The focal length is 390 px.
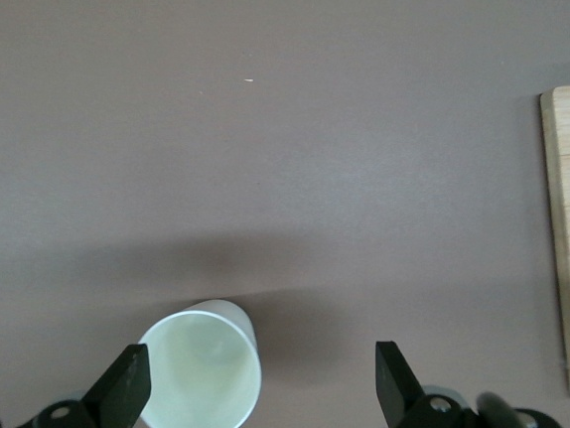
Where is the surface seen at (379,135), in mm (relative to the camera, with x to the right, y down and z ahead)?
(74, -61, 298)

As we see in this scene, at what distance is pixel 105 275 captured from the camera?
0.30 metres

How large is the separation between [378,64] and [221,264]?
0.655ft

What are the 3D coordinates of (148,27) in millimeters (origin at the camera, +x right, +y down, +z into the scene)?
(-109, -149, 303)

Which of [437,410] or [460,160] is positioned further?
[460,160]

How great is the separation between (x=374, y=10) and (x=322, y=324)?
0.25 m

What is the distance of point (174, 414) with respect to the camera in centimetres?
22.8

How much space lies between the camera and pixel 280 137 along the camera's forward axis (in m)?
0.30

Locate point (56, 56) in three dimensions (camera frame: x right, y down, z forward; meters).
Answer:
(-0.184, -0.127, 0.305)

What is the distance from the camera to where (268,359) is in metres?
0.30

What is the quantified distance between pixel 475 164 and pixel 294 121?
0.14m

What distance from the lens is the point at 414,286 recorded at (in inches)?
11.71

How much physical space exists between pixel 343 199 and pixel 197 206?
11.4 centimetres

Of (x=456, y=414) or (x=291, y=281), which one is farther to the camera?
(x=291, y=281)

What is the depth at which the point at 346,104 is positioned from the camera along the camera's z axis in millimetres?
299

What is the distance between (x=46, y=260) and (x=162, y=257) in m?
0.09

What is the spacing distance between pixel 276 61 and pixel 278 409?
0.27 m

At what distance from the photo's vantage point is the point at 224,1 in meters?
0.30

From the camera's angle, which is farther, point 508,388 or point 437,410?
point 508,388

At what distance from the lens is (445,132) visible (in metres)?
0.30

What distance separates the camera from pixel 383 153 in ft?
0.98
